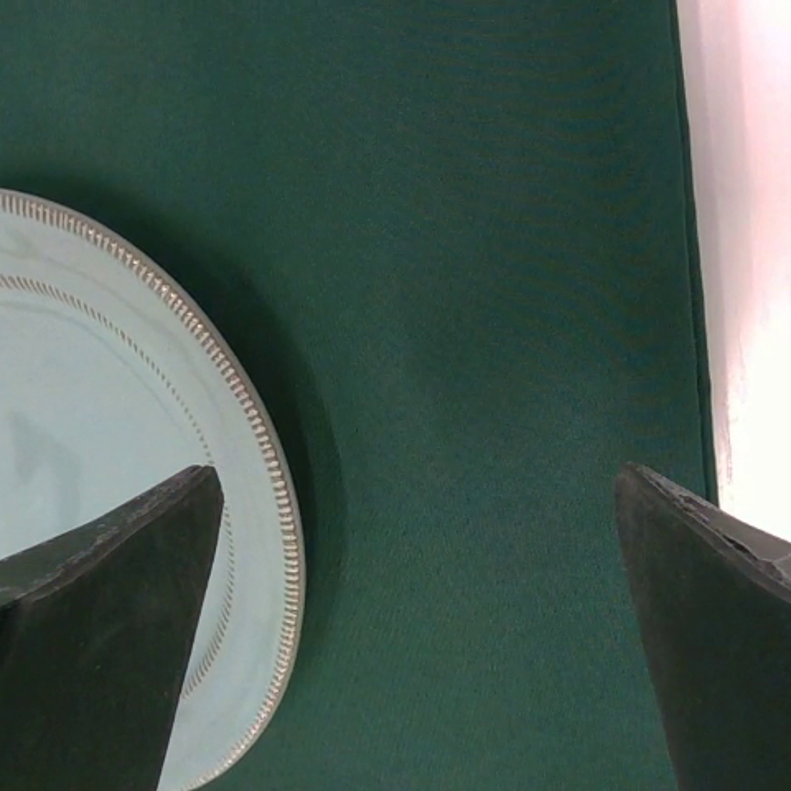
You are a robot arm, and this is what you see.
Query: How far is the pale plate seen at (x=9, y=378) beyond where the jaws currently end, along the gripper axis? Round it. Spell it out.
Result: Eight centimetres.
Query: Would the gripper still be short of the green cloth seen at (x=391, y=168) after advancing 4 centimetres in the direction it points?
Result: Yep.
Query: distance left right from fingers to the pale plate? Round it. Spell it out.
Result: Left by fourteen centimetres.
